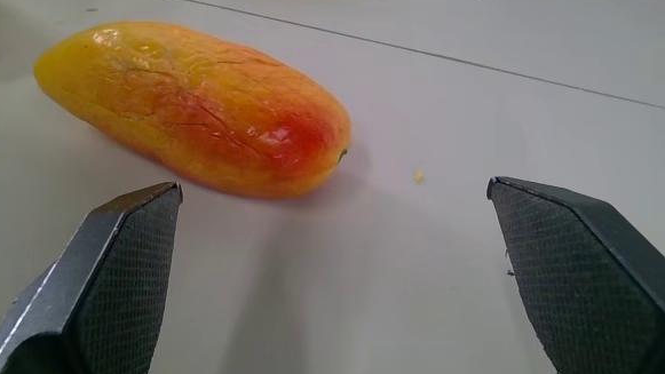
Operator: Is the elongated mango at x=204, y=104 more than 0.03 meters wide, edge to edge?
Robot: yes
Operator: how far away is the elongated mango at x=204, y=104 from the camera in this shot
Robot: ~14.1 centimeters
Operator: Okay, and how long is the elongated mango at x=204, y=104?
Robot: ~10.5 centimeters
